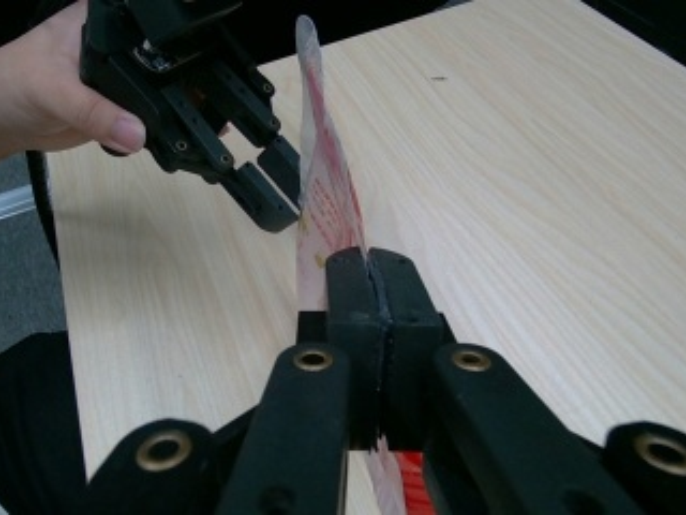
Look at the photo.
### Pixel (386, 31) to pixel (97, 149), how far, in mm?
approx. 324 mm

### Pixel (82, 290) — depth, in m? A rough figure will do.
approx. 0.34 m

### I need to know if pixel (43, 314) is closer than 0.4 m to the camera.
no

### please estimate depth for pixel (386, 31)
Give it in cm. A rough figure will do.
approx. 51 cm

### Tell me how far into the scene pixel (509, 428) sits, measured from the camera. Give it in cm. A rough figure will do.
approx. 6 cm

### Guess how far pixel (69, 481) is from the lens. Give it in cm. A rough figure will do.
approx. 33 cm

